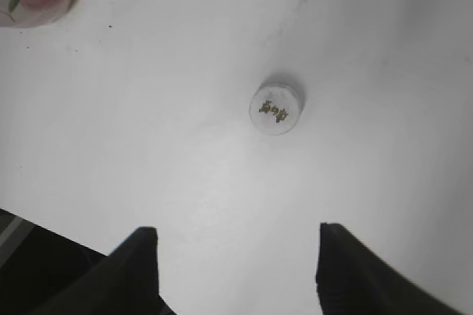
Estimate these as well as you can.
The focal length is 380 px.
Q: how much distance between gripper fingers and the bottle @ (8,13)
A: 0.170 m
